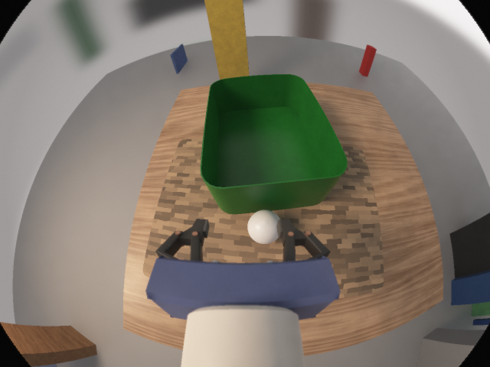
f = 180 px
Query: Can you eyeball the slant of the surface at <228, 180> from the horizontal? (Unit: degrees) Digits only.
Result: 0
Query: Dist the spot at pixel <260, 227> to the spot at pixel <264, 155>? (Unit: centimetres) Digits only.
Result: 18.1
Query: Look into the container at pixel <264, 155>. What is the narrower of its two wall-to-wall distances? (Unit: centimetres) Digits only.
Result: 22.0
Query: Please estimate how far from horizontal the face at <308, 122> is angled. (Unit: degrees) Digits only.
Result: 90
